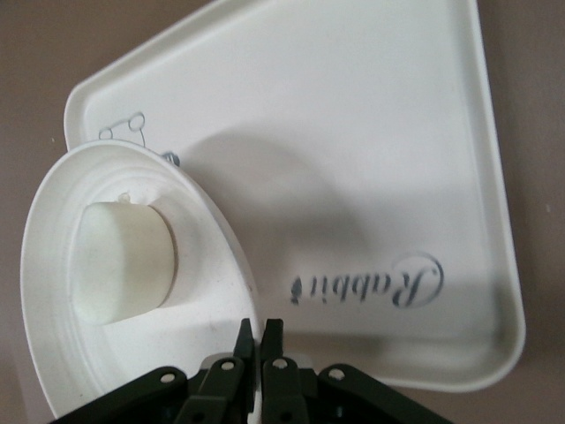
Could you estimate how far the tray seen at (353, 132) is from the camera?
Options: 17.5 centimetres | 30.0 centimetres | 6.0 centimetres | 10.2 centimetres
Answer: 17.5 centimetres
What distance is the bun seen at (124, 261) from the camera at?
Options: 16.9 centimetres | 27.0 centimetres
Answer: 16.9 centimetres
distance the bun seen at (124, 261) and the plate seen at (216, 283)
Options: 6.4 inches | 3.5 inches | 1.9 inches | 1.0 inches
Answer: 1.9 inches
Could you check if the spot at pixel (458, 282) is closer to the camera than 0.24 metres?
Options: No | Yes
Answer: Yes
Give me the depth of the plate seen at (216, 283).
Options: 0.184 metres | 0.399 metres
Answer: 0.184 metres
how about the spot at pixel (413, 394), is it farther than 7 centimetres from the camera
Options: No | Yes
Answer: Yes
